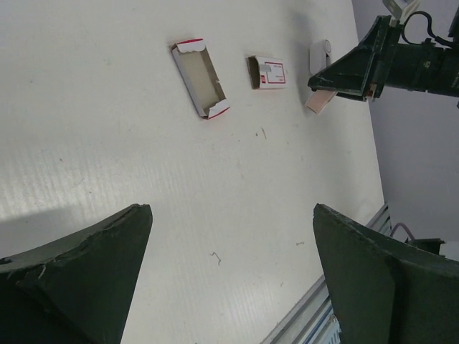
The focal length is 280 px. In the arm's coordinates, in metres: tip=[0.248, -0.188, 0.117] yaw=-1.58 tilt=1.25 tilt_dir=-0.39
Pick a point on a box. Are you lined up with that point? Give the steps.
Box: at (190, 54)
Going straight down, the gripper lands at: (133, 215)
Gap right in the image ≈ 0.042 m
Gap up in the image ≈ 0.157 m
Image right, in the arm's axes = (cos(yaw), sin(yaw)) = (cos(-1.58), sin(-1.58)) = (-0.009, -1.000)
Image up, in the arm's axes = (-sin(yaw), cos(yaw)) = (1.000, -0.009)
Move = gap right × image right + gap up × image up = 0.042 × (-0.009, -1.000) + 0.157 × (1.000, -0.009) = (0.157, -0.043) m
New position = tip + move = (0.248, -0.188) + (0.157, -0.043) = (0.405, -0.231) m
Distance to move = √(0.157² + (-0.043)²) = 0.163 m
Lined up (within 0.02 m)? 0.163 ≥ 0.02, so no
